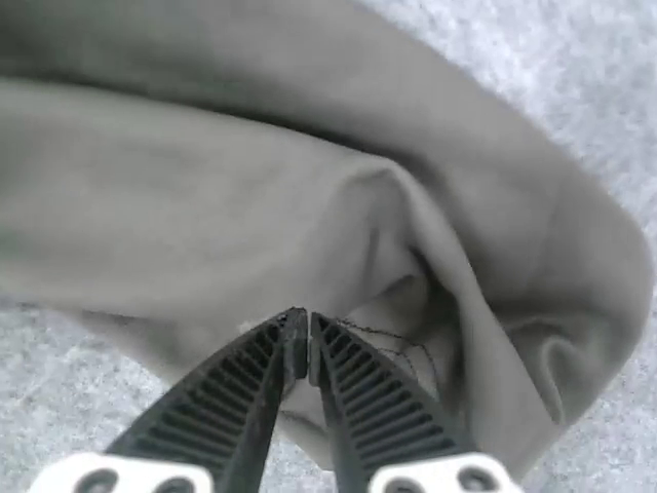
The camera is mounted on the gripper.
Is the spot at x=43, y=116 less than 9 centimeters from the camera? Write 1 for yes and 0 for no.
0
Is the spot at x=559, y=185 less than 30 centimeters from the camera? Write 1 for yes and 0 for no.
1
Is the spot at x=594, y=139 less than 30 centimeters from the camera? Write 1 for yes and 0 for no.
1
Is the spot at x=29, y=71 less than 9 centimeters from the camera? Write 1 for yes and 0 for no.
0
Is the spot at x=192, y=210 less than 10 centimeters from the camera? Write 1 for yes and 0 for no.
0
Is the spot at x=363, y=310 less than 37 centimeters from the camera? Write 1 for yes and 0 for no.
1
